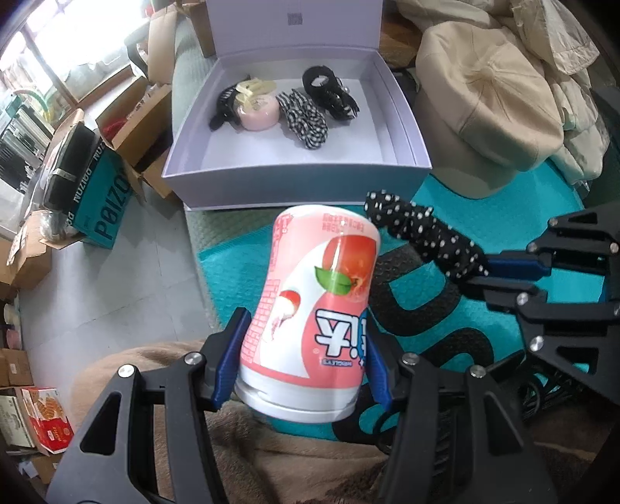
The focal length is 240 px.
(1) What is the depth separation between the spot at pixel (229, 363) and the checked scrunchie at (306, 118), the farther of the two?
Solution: I'd say 0.141m.
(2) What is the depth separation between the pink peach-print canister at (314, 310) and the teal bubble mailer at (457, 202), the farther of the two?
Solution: I'd say 0.132m.
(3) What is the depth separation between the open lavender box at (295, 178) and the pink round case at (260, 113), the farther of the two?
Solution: I'd say 0.051m.
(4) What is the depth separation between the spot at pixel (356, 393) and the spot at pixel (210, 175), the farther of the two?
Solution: I'd say 0.089m.
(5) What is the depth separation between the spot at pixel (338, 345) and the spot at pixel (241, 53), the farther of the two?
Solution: I'd say 0.149m.
